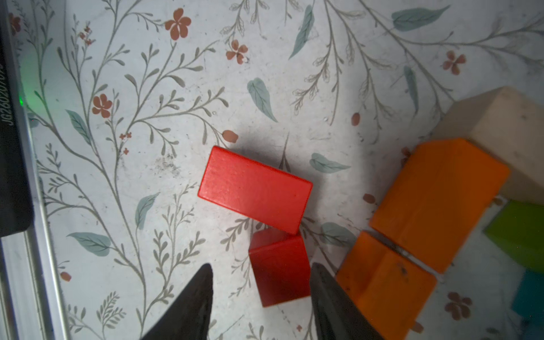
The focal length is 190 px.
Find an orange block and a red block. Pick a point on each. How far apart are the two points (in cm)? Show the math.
Orange block: at (388, 286), depth ≈ 9.9 cm
Red block: at (263, 193), depth ≈ 10.1 cm
Offset across the image ≈ 7.9 cm
Depth offset = 10.1 - 9.9 = 0.2 cm
Distance = √(offset across the image² + depth offset²) = √(7.9² + 0.2²) = 7.9 cm
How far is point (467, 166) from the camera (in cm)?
9.4
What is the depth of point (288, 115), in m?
0.128
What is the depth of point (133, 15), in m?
0.135
